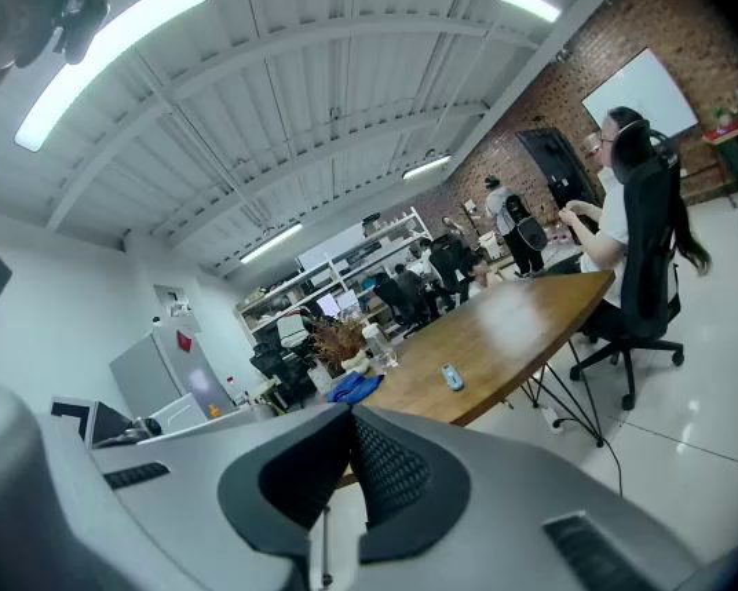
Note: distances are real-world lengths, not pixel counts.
**Report the point-to-point distance between the spot at 211,368 and the spot at 368,265.**
Straight line: 2.82 meters.

**How far is the spot at 434,207 from where the picture was taken?**
I'd estimate 4.14 meters.

**For this image, determine the depth of the spot at 218,340.**
2.21 meters from the camera.

**The spot at 218,340 and the spot at 434,207: distance?**
4.51 meters

